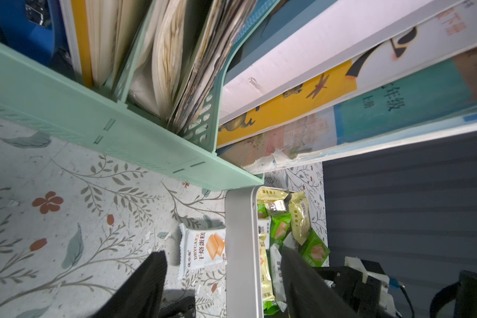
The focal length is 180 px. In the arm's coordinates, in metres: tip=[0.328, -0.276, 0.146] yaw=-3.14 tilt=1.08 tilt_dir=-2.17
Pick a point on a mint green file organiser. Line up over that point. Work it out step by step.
Mint green file organiser: pixel (15, 89)
Spot straight below the gripper: (127, 243)
Error right in the image ≈ -0.098 m
Error up in the image ≈ 0.086 m
Image right, in the arm's axes = (cos(yaw), sin(yaw)) = (cos(-3.14), sin(-3.14)) = (-1.000, -0.002)
Image up, in the arm's axes = (-sin(yaw), cos(yaw)) = (0.002, -1.000)
Move = error right * image right + error up * image up = -0.098 * (-1.000, -0.002) + 0.086 * (0.002, -1.000) = (0.098, -0.086) m
Target = tip + move = (0.328, -0.276) + (0.098, -0.086) = (0.426, -0.362) m
Distance to move = sqrt(0.098^2 + (-0.086)^2) = 0.130 m
Lined up already (within 0.02 m)? 0.130 >= 0.02, so no
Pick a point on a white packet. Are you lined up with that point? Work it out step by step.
White packet: pixel (203, 243)
Spot straight below the gripper: (127, 243)
Error right in the image ≈ 0.083 m
Error up in the image ≈ -0.003 m
Image right, in the arm's axes = (cos(yaw), sin(yaw)) = (cos(-3.14), sin(-3.14)) = (-1.000, -0.002)
Image up, in the arm's axes = (-sin(yaw), cos(yaw)) = (0.002, -1.000)
Move = error right * image right + error up * image up = 0.083 * (-1.000, -0.002) + (-0.003) * (0.002, -1.000) = (-0.083, 0.003) m
Target = tip + move = (0.328, -0.276) + (-0.083, 0.003) = (0.245, -0.273) m
Distance to move = sqrt((-0.083)^2 + 0.003^2) = 0.083 m
Lined up (within 0.02 m)? 0.083 >= 0.02, so no
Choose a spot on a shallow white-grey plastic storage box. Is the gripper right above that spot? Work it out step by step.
Shallow white-grey plastic storage box: pixel (241, 236)
Spot straight below the gripper: (127, 243)
Error right in the image ≈ 0.139 m
Error up in the image ≈ 0.003 m
Image right, in the arm's axes = (cos(yaw), sin(yaw)) = (cos(-3.14), sin(-3.14)) = (-1.000, -0.002)
Image up, in the arm's axes = (-sin(yaw), cos(yaw)) = (0.002, -1.000)
Move = error right * image right + error up * image up = 0.139 * (-1.000, -0.002) + 0.003 * (0.002, -1.000) = (-0.139, -0.003) m
Target = tip + move = (0.328, -0.276) + (-0.139, -0.003) = (0.189, -0.279) m
Distance to move = sqrt((-0.139)^2 + (-0.003)^2) = 0.139 m
Lined up (within 0.02 m)? 0.139 >= 0.02, so no
